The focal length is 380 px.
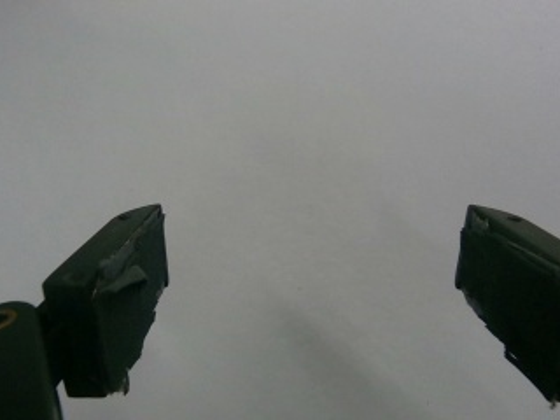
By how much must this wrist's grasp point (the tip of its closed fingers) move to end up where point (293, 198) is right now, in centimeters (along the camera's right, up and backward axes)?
(-0.1, 1.2, -7.3)

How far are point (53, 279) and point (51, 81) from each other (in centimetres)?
19.1

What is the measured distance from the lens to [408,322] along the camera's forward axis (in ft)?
0.520

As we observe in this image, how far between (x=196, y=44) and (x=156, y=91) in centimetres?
4.8

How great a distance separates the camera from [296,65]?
23.7 cm

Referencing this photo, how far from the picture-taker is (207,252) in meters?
0.166

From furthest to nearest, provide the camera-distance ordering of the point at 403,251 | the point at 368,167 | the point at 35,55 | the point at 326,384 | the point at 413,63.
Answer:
the point at 413,63 > the point at 35,55 > the point at 368,167 > the point at 403,251 > the point at 326,384

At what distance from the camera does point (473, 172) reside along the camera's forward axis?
0.204 metres

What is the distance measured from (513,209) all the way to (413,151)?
0.058 metres

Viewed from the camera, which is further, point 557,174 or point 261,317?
point 557,174

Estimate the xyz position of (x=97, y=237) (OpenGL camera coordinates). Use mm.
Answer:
(-39, -6, -80)

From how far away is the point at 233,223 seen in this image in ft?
0.574

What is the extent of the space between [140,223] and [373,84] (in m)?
0.190

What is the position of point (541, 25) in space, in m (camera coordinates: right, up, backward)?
(0.198, 0.140, -0.287)

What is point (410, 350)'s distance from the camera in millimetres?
153

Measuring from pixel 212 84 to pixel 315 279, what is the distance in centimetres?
12.9

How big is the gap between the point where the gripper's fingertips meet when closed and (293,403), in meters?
0.070

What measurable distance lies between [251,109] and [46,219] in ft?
0.382

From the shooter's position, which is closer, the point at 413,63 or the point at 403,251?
the point at 403,251

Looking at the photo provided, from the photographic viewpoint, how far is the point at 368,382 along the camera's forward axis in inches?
5.72

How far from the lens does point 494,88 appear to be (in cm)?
24.3

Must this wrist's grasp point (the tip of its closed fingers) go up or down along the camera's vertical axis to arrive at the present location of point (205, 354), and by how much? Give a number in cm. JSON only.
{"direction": "down", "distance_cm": 4.9}

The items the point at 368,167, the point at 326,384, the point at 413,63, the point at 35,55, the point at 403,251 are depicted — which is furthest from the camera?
the point at 413,63

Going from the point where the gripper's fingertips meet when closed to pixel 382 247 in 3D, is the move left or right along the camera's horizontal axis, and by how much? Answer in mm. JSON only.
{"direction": "right", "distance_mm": 39}

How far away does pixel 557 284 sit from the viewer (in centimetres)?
6.7

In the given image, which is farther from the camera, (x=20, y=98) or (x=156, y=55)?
(x=156, y=55)

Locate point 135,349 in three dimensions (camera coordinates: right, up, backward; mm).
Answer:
(-30, -29, -78)
